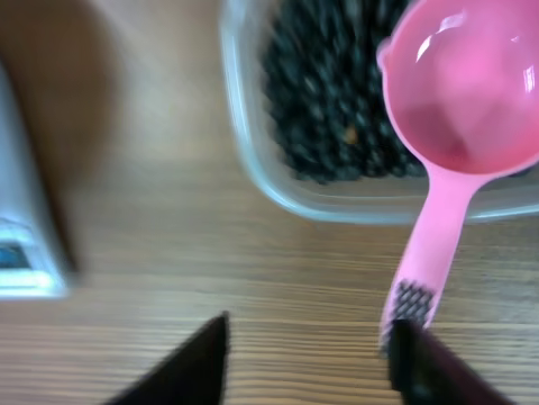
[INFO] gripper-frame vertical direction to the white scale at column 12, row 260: Down.
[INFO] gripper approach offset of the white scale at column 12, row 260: 13.9 cm.
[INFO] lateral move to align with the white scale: Left 21.3 cm.
